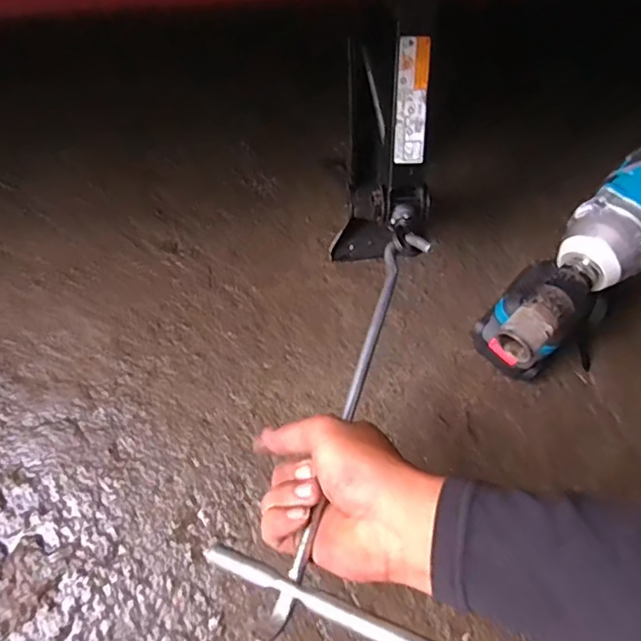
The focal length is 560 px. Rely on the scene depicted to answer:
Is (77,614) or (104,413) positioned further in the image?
(104,413)

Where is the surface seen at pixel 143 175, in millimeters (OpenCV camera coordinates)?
(-205, -170, 648)

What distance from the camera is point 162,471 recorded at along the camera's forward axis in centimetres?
52.7

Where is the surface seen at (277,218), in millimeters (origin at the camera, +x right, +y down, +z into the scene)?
(-48, -116, 629)

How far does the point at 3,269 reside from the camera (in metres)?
0.60

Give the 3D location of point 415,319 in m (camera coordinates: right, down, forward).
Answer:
(0.100, -0.002, 0.583)

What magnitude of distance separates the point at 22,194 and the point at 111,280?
0.16 metres

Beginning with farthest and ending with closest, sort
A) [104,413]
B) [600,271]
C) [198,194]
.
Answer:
[198,194]
[104,413]
[600,271]

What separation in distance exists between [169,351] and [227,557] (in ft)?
0.88

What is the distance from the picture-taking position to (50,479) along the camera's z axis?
523 mm

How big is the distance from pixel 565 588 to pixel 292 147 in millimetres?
557

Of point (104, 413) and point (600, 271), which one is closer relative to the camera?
point (600, 271)

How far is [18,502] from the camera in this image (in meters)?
0.52

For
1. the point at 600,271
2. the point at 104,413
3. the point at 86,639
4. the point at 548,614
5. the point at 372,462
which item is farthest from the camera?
the point at 104,413

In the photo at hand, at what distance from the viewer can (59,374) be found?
1.837 feet

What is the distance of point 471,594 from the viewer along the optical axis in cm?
28.5

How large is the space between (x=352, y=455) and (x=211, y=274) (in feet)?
1.11

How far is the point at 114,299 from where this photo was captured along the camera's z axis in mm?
590

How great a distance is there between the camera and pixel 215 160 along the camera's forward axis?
0.65m

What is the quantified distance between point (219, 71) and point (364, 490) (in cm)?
61.1

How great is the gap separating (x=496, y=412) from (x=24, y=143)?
2.042 ft

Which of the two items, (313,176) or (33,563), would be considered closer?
(33,563)

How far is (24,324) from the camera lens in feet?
1.89
